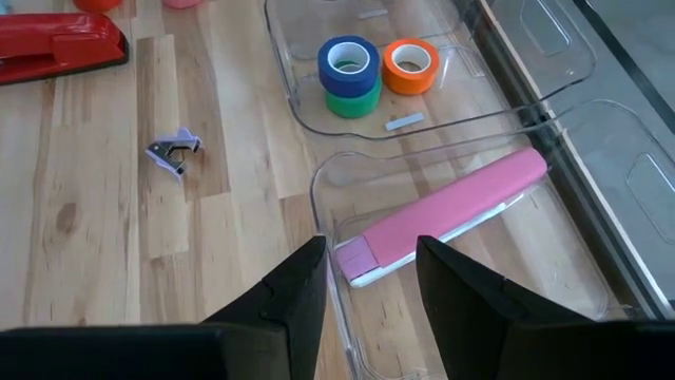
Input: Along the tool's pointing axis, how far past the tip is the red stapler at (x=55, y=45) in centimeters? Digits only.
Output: 29.3
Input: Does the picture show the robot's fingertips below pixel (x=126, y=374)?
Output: no
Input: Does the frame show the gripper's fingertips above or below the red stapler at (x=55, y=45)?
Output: below
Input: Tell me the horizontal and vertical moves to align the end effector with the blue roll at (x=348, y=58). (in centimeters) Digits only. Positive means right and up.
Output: -0.6, 5.9
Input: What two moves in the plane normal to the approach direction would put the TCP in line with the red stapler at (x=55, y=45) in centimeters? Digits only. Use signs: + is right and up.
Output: -31.6, 7.3
